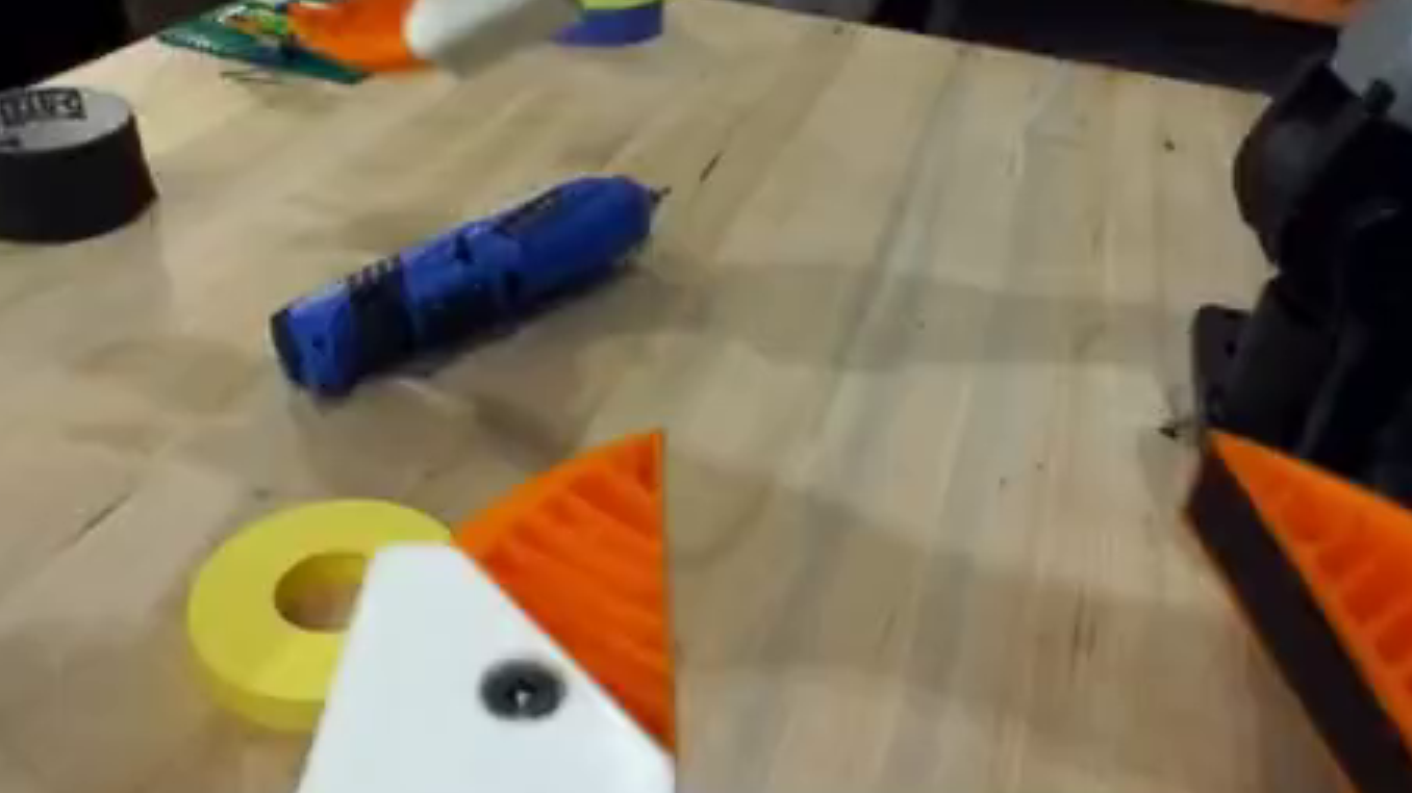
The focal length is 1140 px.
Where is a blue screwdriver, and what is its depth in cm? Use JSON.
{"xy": [457, 288], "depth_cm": 49.7}
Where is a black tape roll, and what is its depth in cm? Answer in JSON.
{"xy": [48, 157], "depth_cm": 53.9}
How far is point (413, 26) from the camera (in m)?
0.37
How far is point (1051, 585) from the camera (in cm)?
41.5
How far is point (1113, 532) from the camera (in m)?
0.44
